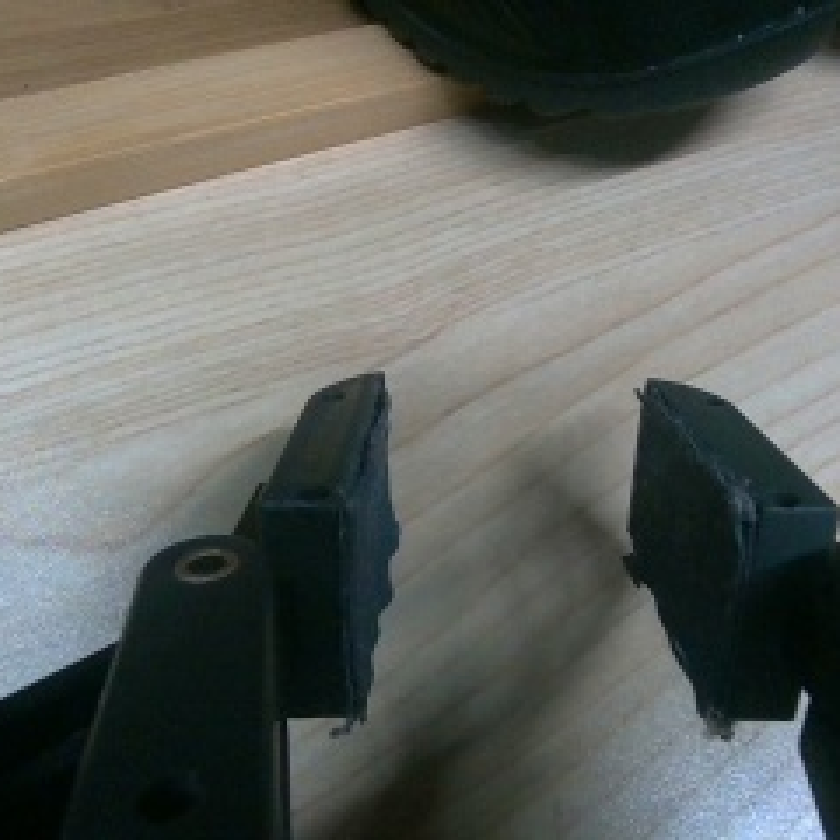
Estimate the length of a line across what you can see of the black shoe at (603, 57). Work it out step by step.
Actual size ≈ 6.9 cm
Opposite edges: (421, 57), (806, 57)
Size in pixels = 806 - 421 = 385 px
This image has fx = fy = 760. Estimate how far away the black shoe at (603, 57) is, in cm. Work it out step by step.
Distance = focal length * actual size / size in pixels = 760 * 6.9 / 385 = 13.6 cm
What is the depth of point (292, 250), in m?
0.13
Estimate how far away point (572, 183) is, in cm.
15.1
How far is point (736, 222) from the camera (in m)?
0.15
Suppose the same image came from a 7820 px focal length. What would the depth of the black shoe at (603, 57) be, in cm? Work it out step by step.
Distance = focal length * actual size / size in pixels = 7820 * 6.9 / 385 = 140.2 cm
